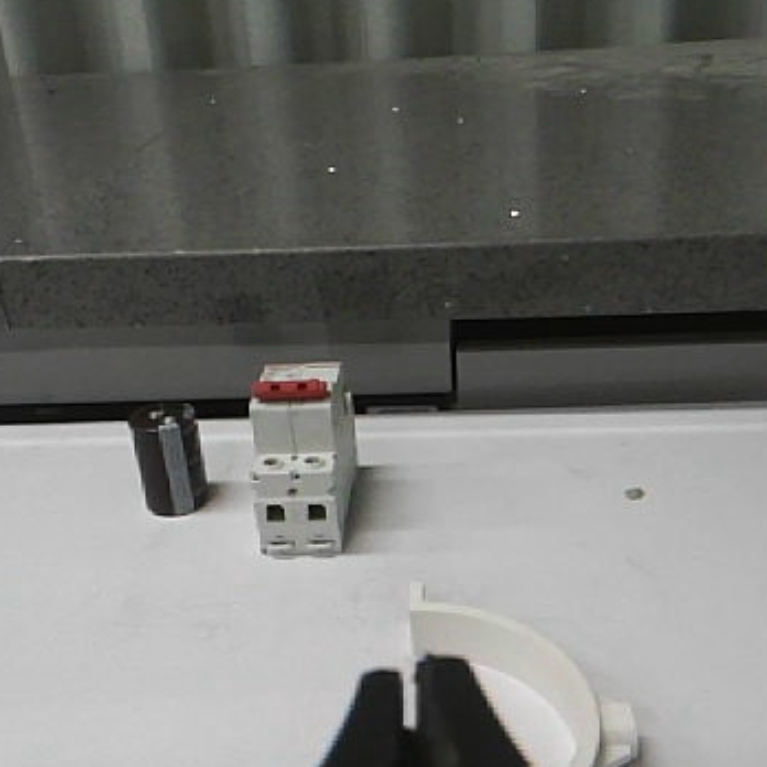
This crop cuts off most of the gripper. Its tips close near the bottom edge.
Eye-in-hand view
The distance separating the black cylinder from the fingertips is 39 centimeters.
